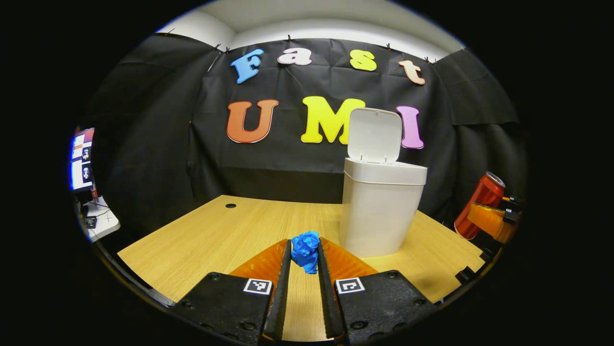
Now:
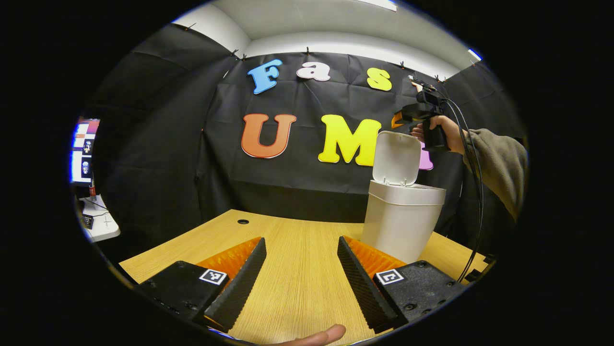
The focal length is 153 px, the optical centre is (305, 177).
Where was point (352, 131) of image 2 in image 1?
[334, 111]
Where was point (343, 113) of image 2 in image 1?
[325, 94]
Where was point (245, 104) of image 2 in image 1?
[229, 93]
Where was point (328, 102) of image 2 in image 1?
[310, 85]
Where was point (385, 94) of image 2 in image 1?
[369, 74]
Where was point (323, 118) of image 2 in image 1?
[304, 100]
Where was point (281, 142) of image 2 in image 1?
[264, 126]
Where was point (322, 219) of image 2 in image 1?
[308, 200]
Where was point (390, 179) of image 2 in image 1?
[368, 157]
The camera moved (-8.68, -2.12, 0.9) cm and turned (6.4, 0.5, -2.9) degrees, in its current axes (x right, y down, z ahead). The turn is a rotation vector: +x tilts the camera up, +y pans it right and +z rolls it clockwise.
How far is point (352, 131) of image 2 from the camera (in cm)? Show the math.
In image 1: (334, 111)
Lens distortion: too large to triangulate
Depth ≈ 80.8 cm
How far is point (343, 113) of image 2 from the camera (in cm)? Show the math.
In image 1: (325, 94)
Lens distortion: too large to triangulate
Depth ≈ 80.5 cm
